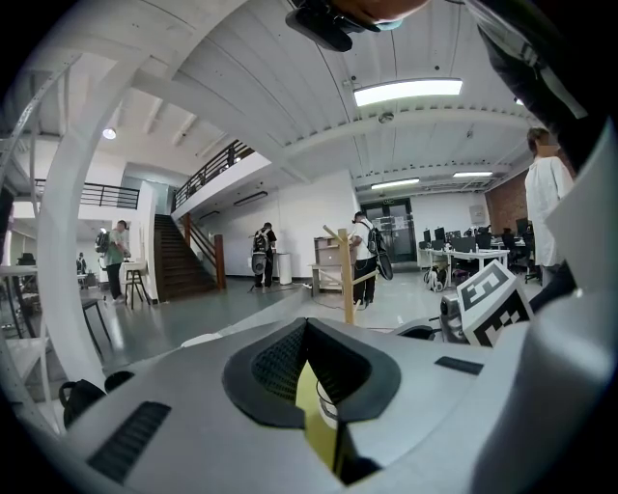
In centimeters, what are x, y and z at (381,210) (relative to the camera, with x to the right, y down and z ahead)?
(281.5, -140.5, 506.9)

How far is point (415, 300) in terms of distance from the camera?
220.5 cm

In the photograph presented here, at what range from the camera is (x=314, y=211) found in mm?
3483

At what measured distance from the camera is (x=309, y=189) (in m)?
3.510

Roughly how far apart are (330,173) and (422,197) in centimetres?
378.3

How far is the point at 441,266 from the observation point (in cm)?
279.7

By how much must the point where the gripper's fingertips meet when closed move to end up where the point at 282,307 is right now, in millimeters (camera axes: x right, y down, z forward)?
(-430, 958, 2242)

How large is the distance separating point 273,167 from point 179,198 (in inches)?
183.31

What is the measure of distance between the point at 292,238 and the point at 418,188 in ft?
15.016

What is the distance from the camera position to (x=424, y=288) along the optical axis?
2682mm

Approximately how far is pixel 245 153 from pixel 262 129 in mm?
1645

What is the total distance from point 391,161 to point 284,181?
8.991 ft

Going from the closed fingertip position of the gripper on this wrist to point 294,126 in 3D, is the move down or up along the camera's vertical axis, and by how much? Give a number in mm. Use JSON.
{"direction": "up", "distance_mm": 1897}

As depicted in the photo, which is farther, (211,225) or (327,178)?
(211,225)

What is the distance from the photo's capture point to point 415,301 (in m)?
2.170

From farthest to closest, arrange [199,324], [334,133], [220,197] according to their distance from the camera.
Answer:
[220,197]
[334,133]
[199,324]

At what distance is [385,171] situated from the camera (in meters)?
3.357

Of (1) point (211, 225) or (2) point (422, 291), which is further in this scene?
(1) point (211, 225)

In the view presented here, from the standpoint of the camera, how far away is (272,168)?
8.326ft

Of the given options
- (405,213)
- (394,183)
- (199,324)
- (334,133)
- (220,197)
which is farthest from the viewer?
(405,213)

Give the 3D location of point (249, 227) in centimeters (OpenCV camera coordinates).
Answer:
(-182.3, -65.5, 440.1)

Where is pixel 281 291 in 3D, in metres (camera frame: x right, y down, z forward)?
(-0.527, 0.899, 2.875)

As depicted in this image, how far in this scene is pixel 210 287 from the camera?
307.1cm

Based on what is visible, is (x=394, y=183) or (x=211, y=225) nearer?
(x=394, y=183)

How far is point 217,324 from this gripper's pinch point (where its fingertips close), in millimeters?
1979

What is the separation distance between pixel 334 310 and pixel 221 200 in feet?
14.342

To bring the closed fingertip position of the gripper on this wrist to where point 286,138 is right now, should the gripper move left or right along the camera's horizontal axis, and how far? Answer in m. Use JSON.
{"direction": "left", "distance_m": 0.355}
